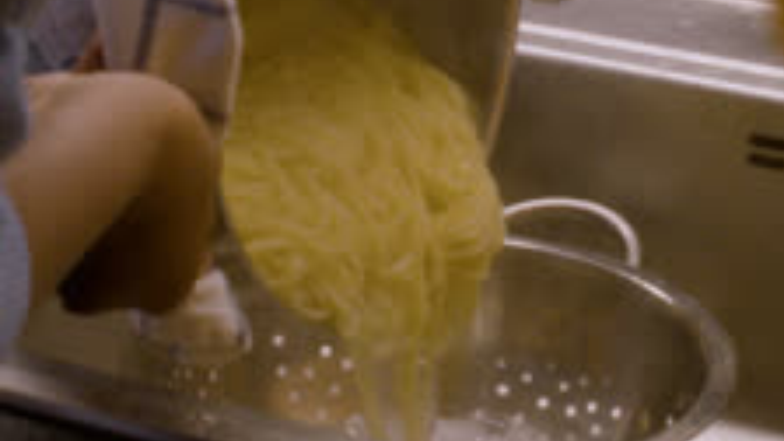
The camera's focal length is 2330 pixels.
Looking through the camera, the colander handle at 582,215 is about 46 inches away.
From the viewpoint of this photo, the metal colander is 45 inches away.
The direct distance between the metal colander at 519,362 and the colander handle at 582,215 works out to 3 inches.
